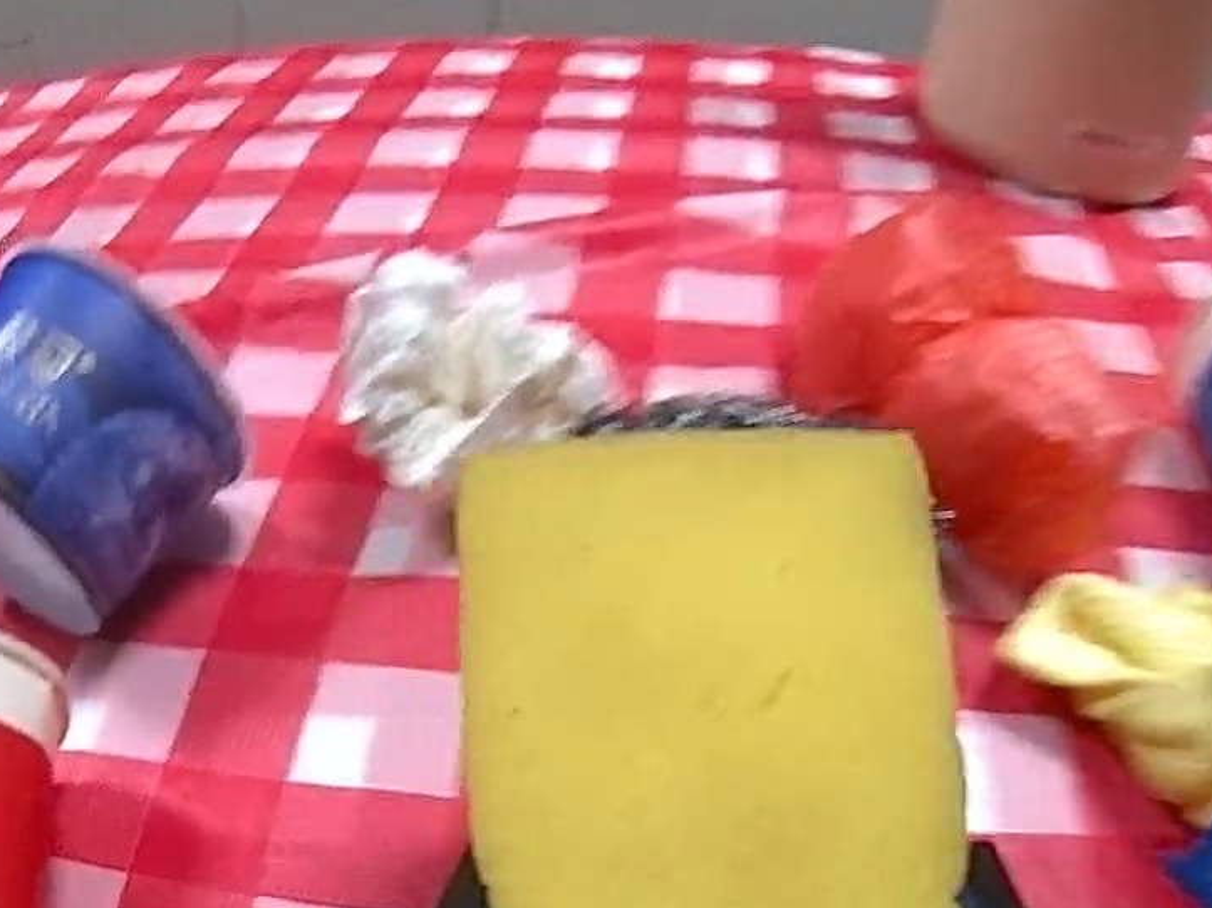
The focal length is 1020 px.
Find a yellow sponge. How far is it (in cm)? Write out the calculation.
Location: (704, 803)
Opposite edges: (473, 856), (966, 835)
Span in the image = sqrt((966 - 473)^2 + (856 - 835)^2) = 493 px
Real span ≈ 5.4 cm
Distance from the camera = focal length * real span / span in the image = 1020 * 5.4 / 493 = 11.2 cm
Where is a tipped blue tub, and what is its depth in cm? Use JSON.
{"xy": [69, 453], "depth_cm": 16.8}
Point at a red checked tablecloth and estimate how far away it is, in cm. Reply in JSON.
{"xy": [418, 168], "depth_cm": 36.1}
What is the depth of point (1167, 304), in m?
0.343
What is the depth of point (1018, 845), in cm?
19.6
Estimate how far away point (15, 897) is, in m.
0.134
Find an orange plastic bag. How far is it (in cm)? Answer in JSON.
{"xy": [971, 386], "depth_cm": 21.9}
